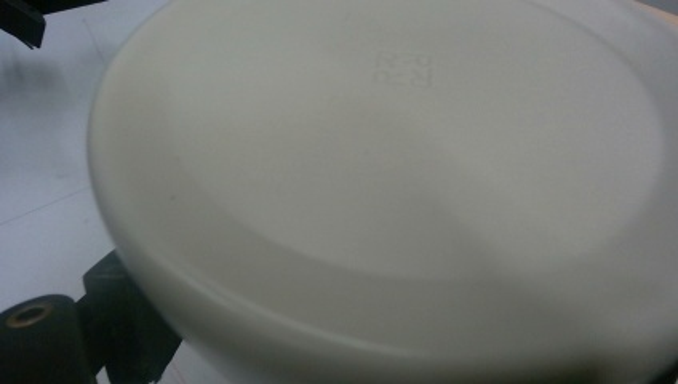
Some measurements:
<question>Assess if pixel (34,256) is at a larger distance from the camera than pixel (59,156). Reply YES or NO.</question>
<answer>NO</answer>
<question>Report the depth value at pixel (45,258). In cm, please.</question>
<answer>18.1 centimeters</answer>
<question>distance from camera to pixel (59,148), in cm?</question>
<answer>23.2 centimeters</answer>
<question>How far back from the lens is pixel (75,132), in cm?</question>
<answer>24.1 centimeters</answer>
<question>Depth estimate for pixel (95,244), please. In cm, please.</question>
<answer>18.7 centimeters</answer>
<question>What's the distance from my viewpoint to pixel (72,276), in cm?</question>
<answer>17.6 centimeters</answer>
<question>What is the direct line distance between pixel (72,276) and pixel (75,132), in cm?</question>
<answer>11.7 centimeters</answer>
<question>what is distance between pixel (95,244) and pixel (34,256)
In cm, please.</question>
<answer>3.0 centimeters</answer>
